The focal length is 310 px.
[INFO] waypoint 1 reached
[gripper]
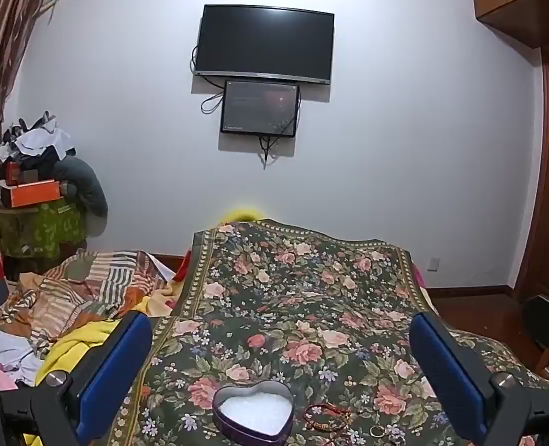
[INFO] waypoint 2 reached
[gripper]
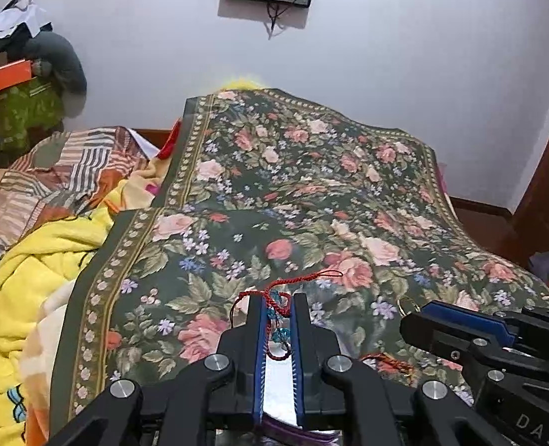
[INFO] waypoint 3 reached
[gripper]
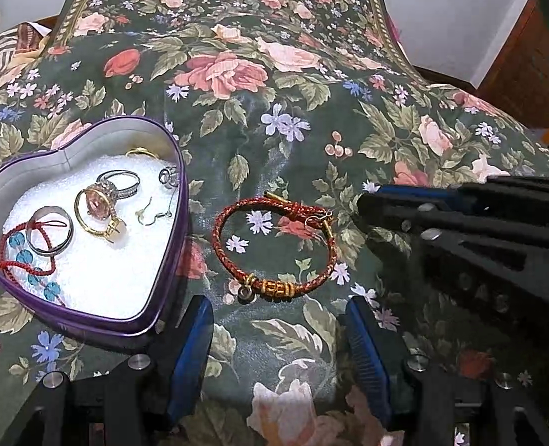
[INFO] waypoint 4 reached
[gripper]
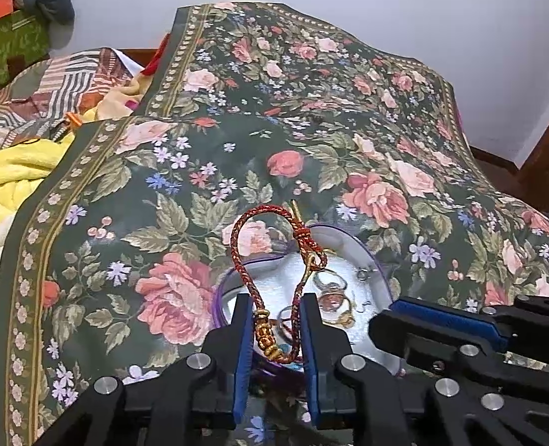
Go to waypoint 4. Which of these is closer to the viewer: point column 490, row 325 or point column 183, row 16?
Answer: point column 490, row 325
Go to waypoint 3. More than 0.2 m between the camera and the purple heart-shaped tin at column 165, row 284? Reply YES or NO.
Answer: NO
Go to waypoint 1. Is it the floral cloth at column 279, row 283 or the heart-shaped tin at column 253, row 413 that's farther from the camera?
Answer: the floral cloth
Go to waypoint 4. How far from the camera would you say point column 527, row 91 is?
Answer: approx. 1.38 m
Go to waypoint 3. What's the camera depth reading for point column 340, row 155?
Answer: approx. 0.18 m
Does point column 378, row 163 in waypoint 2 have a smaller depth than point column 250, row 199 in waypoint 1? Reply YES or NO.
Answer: YES
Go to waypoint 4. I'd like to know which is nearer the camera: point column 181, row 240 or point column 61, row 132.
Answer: point column 181, row 240
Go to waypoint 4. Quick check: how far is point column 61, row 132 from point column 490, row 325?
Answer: approx. 0.77 m
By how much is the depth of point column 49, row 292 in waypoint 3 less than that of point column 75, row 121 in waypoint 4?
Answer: 0.18 m
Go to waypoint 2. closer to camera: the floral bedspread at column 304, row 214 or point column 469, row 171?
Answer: the floral bedspread at column 304, row 214
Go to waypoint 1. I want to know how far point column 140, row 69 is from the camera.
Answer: approx. 1.49 m
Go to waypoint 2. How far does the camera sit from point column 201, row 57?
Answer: approx. 1.30 m
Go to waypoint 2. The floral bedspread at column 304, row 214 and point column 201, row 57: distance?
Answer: approx. 1.24 m
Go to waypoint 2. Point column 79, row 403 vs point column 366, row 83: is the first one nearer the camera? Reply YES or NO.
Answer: YES
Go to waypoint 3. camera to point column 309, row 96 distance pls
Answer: approx. 0.19 m
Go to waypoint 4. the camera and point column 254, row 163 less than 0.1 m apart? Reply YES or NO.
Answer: NO
